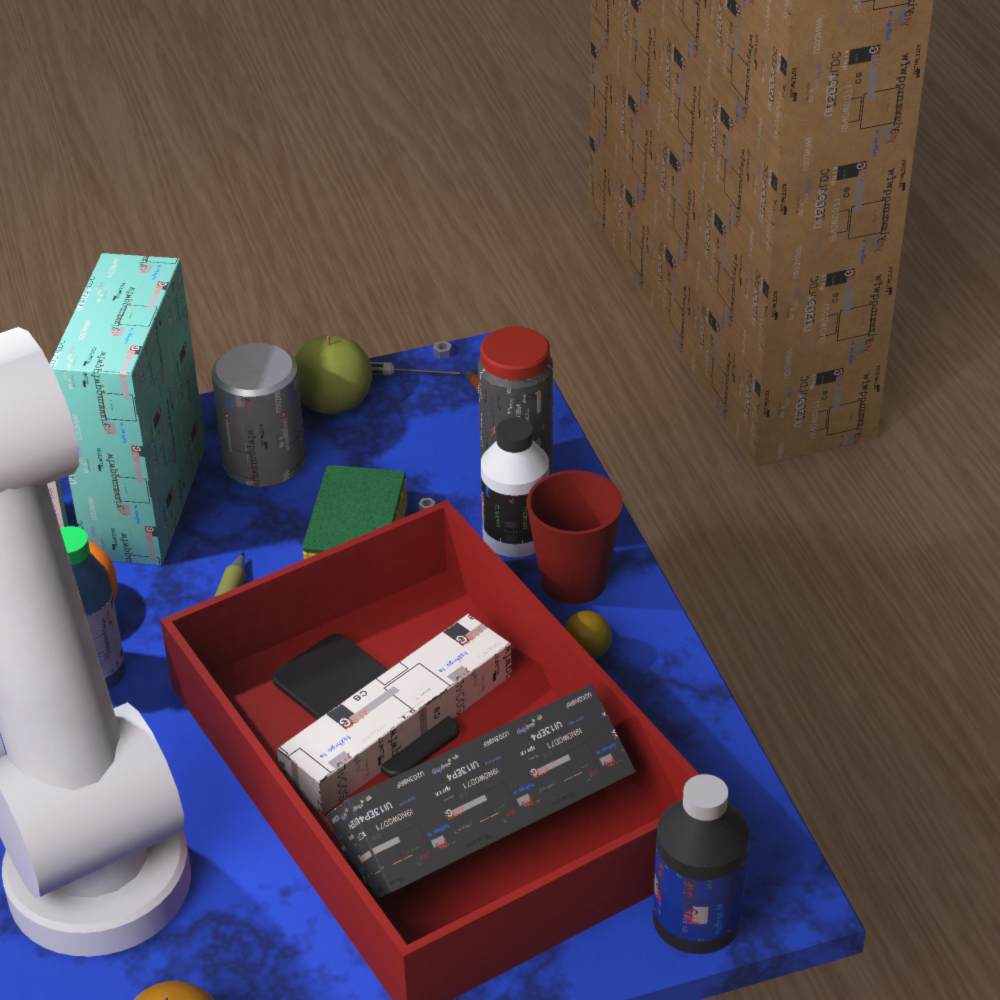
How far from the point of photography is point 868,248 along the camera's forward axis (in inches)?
114.79

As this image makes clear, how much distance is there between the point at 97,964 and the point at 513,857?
0.309 metres

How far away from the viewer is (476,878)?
1.594 m

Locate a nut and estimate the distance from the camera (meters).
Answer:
(442,349), 2.074 meters

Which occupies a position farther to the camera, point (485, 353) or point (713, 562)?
point (713, 562)

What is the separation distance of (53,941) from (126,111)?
100.62 inches

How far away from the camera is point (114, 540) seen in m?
1.842

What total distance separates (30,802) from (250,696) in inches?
11.38

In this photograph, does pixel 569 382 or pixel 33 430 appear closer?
pixel 33 430

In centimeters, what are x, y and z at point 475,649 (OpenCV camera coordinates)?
(-1.9, 11.8, 171.7)

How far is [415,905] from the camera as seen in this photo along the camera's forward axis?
1576 mm

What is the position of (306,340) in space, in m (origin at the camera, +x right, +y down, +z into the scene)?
(-0.298, -0.246, 3.355)

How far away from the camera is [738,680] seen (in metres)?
2.800

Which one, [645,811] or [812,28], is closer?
[645,811]

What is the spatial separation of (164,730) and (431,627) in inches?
9.22

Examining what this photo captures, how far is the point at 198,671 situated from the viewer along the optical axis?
1.656 m

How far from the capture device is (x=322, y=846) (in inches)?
60.24

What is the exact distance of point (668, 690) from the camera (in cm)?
173.7
